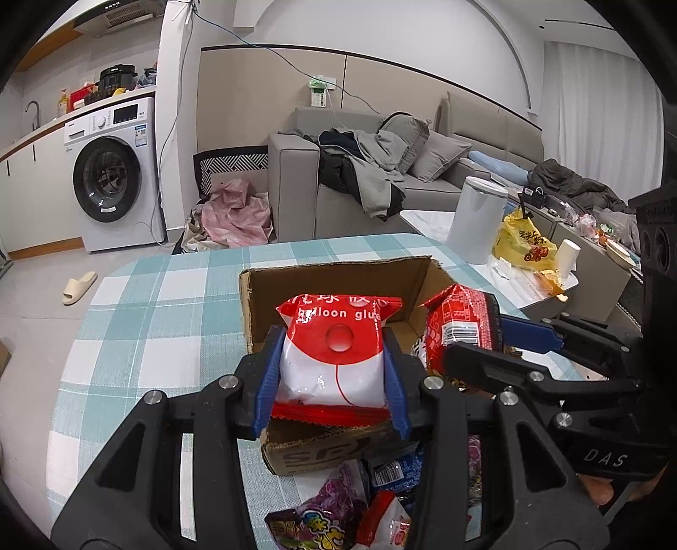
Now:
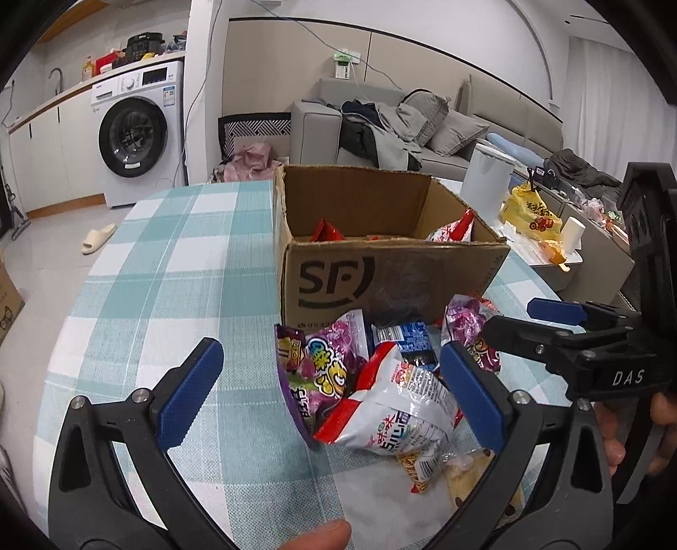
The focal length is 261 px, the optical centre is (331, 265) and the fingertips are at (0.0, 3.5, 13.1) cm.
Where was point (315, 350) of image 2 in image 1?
[310, 518]
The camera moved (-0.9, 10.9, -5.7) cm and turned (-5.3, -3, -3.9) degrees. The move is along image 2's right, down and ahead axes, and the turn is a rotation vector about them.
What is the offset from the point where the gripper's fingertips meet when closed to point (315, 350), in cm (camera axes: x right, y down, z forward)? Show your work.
Match in image 1: (310, 518)
Lens distortion: too large to triangulate
Depth: about 20.0 cm
Right of the camera: about -1.3 cm
Down from the camera: about 6.7 cm
From the fingertips = (right, down, depth) - fingertips = (-1.3, 6.7, 20.0) - (0.0, 3.5, 13.1) = (-1.3, 3.2, 6.9) cm
Between the fingers? no
